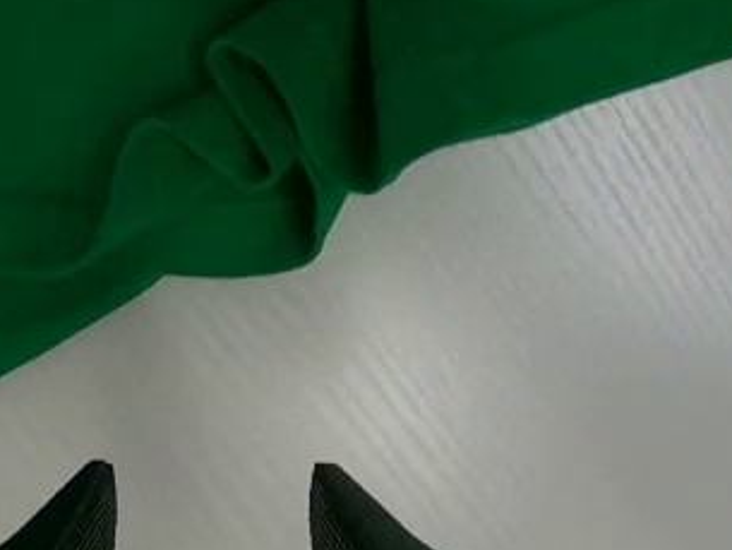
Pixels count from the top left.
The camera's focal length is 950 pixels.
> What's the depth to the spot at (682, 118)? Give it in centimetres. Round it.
Roughly 23 centimetres.
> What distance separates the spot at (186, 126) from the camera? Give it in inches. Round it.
Close to 8 inches.
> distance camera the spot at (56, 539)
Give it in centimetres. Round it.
About 10 centimetres.
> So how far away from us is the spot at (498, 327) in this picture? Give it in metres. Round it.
Close to 0.24 metres.
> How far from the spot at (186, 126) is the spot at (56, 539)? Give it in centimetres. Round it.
Estimated: 11 centimetres.
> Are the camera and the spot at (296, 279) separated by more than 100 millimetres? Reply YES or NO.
YES
